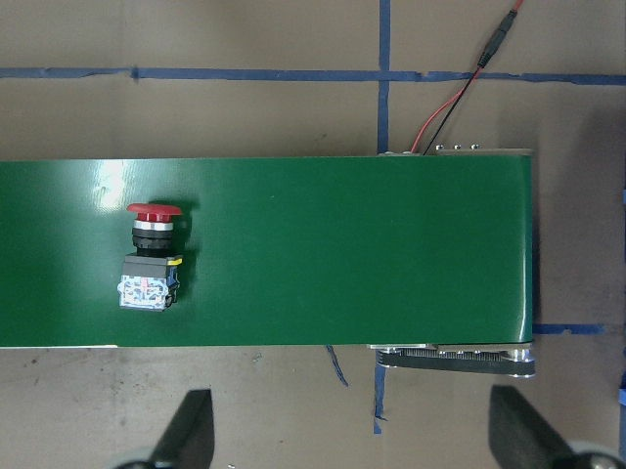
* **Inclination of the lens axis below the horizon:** 89 deg
